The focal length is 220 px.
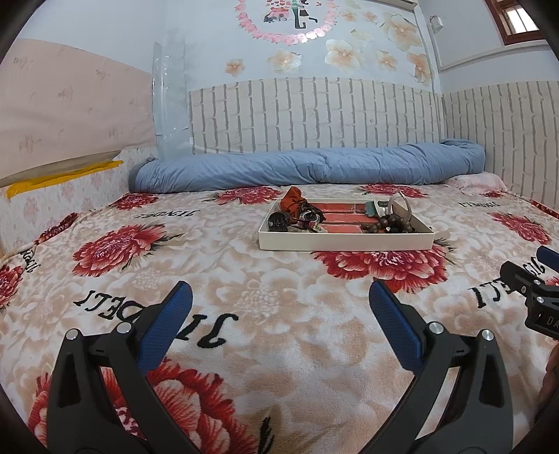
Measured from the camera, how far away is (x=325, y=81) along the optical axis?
1.14m

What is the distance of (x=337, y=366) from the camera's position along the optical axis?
0.513 feet

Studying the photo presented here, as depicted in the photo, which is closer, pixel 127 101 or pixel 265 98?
pixel 127 101

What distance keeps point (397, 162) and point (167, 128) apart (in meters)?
1.41

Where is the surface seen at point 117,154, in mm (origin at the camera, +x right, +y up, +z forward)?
(-832, 345, 836)

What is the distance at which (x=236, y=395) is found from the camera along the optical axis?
132 mm

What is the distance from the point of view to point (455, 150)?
82.7cm

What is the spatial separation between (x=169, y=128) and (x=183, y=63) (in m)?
0.50

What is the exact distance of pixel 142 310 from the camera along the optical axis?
0.22 meters

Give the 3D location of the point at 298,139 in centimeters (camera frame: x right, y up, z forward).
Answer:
(11.9, 51.7, 128.4)

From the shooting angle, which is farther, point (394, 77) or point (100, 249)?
point (394, 77)

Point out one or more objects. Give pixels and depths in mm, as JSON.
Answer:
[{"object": "bed", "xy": [244, 279], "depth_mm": 300}]

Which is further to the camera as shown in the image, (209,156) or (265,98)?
(265,98)

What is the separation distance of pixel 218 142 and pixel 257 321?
1300 millimetres

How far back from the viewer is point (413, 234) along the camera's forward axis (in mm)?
330

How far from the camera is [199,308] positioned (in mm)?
240

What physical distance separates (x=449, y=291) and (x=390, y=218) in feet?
0.75

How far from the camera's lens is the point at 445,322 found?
0.17 metres
